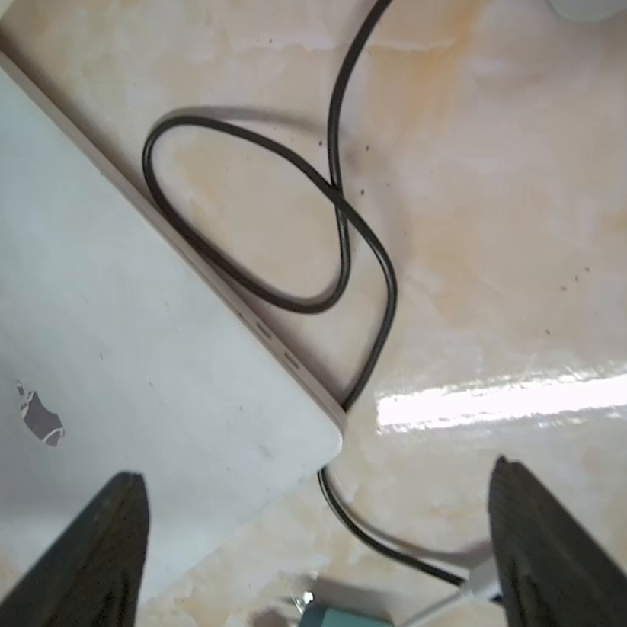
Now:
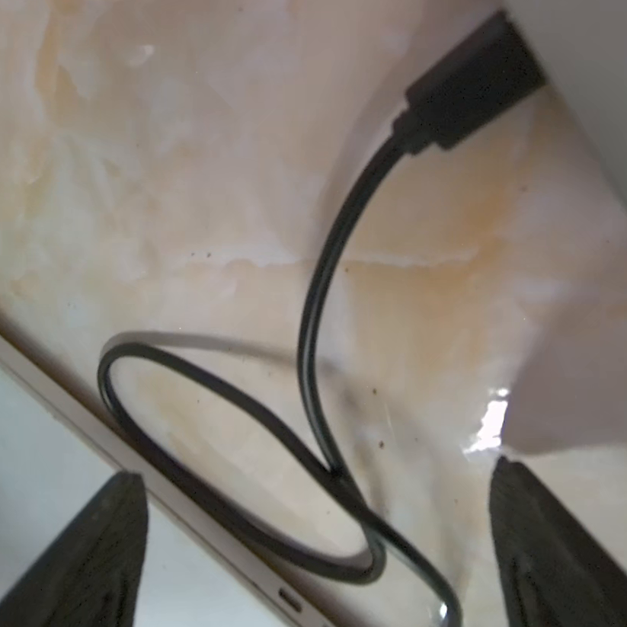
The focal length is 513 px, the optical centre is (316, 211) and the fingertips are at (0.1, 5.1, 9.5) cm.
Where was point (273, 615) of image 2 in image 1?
[251, 335]
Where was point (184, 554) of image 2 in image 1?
[191, 290]
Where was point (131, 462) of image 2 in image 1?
[157, 220]
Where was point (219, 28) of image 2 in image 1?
out of view
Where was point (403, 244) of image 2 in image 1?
[410, 34]
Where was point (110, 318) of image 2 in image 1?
[169, 96]
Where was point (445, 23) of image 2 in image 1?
out of view
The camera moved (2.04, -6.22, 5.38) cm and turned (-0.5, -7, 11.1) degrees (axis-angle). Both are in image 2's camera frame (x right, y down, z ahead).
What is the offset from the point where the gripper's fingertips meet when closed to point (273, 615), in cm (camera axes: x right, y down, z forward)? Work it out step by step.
Same point in image 1: (251, 335)
Lens distortion: small
Corrected for the turn = (251, 335) rotated by (0.5, 7, -11.1) degrees = (338, 334)
Shift in y = 334 - 615 = -281 px
Pixels from centre = 334 - 211 = 123 px
Depth = (focal length * move down - pixels from centre * move ahead) / shift = (513 * (-6.22) - 123 * 5.38) / (-281) = (-3190.86 - 661.74) / (-281) = -3852.6 / (-281) = 13.7 cm
Right of the camera ~ -1.1 cm
Down from the camera ~ 10.1 cm
From the fingertips = (right, down, depth) - fingertips = (-1.1, 10.1, 13.7) - (0.1, 5.1, 9.5) = (-1.2, 5.0, 4.2) cm
Would the fingertips close on that exact spot? no
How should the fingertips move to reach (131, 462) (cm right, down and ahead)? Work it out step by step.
Same point in image 1: (157, 220)
Lens distortion: small
Corrected for the turn = (157, 220) rotated by (0.5, 7, -11.1) degrees = (227, 239)
Shift in y = 239 - 462 = -223 px
Pixels from centre = 239 - 211 = 28 px
Depth = (focal length * move down - pixels from centre * move ahead) / shift = (513 * (-6.22) - 28 * 5.38) / (-223) = (-3190.86 - 150.64) / (-223) = -3341.5 / (-223) = 15.0 cm
Right of the camera ~ -5.4 cm
Down from the camera ~ 6.9 cm
From the fingertips = (right, down, depth) - fingertips = (-5.4, 6.9, 15.0) - (0.1, 5.1, 9.5) = (-5.5, 1.8, 5.5) cm
Would the fingertips close on that exact spot? no
